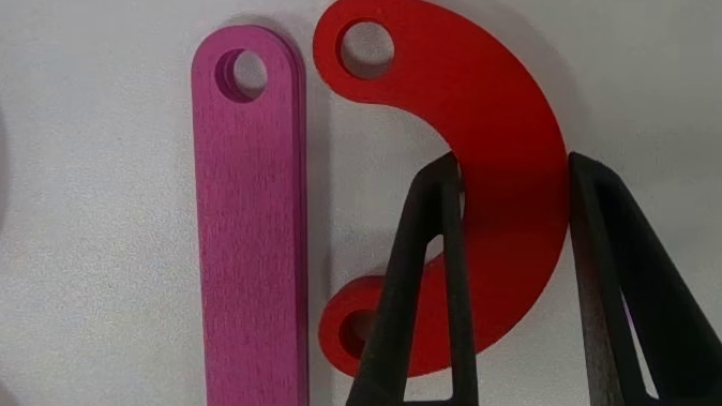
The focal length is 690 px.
Along the camera's viewing axis, the spot at column 450, row 68 is 0.108 meters out.
Seen from the camera, the spot at column 10, row 178 lies at a depth of 0.136 meters.
From where the picture was taken, the spot at column 62, row 357 is about 0.143 meters away.
The distance separating the spot at column 146, row 177 and the spot at column 10, row 178 is roughly 0.026 meters.
The estimated distance from the spot at column 377, row 285 to the spot at column 450, row 68 is 0.039 meters.
The estimated depth of the spot at column 146, row 177 from the camera is 0.130 meters.
The image puts the spot at column 42, row 62 at a depth of 0.129 meters.
